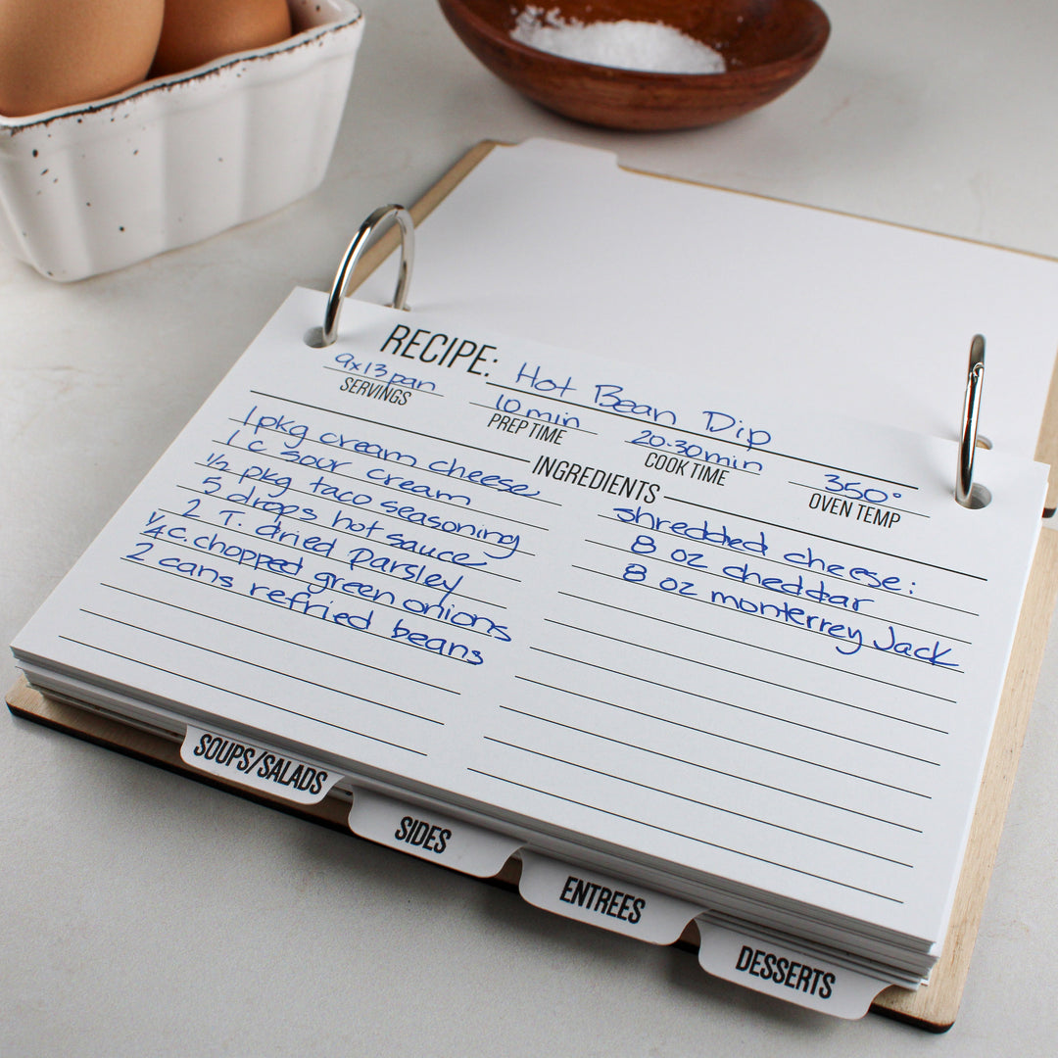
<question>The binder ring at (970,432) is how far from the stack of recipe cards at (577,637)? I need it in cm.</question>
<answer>9.9</answer>
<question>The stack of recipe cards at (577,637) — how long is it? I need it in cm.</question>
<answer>18.9</answer>
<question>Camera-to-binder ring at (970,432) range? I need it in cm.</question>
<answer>35.6</answer>
